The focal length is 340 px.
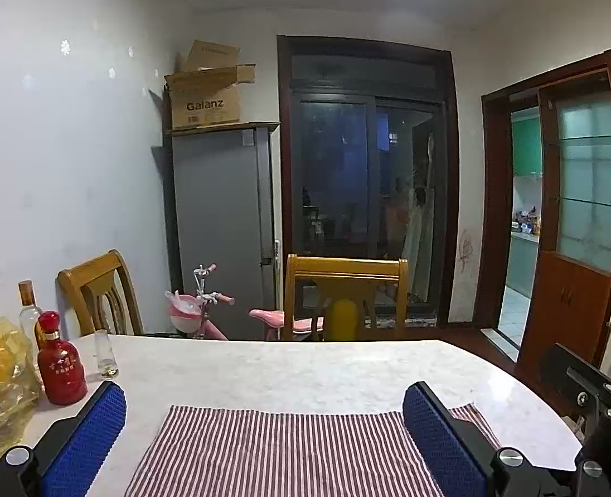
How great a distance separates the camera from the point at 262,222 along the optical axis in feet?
6.373

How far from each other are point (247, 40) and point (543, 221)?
2.560 m

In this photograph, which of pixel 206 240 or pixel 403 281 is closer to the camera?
pixel 403 281

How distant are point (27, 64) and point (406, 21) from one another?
2808 mm

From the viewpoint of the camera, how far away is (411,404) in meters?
0.107

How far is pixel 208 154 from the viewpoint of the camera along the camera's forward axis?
185.2 cm

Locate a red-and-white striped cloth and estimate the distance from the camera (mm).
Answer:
[292, 495], 381 mm

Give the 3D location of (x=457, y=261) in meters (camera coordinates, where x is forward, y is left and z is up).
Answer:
(2.810, -1.334, -0.088)

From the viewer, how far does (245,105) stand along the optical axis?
2.498 meters

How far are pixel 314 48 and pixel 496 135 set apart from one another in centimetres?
170.7

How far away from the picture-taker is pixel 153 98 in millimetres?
1695

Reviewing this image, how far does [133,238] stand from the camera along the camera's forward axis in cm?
149.1

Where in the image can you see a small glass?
(105,353)

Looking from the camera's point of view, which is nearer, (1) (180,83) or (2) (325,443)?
(2) (325,443)

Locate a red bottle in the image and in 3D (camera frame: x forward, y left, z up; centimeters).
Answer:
[58, 361], at (51.3, 47.3, -21.0)

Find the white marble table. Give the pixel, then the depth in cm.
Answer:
(320,371), 73.5 cm

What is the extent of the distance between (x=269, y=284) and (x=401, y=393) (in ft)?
4.790

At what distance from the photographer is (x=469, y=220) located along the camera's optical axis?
274.9 centimetres

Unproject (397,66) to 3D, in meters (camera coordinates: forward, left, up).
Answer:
(2.625, -0.835, 1.584)

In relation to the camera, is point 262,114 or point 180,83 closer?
point 180,83

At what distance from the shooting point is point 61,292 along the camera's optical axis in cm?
90.6

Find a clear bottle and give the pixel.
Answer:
[29,317]
